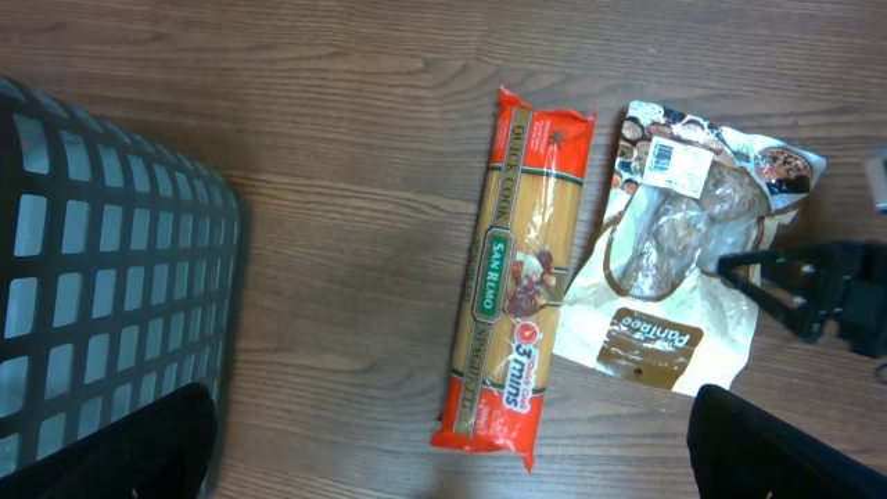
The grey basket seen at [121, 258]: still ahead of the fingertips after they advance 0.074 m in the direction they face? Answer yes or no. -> Yes
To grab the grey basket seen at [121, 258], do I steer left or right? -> Horizontally, the grey basket seen at [121, 258] is offset from the gripper to the left.
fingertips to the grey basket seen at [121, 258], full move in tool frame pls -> Measured from the fingertips in the gripper's own frame, the grey basket seen at [121, 258] lies 0.181 m to the left, 0.041 m down and 0.151 m forward.
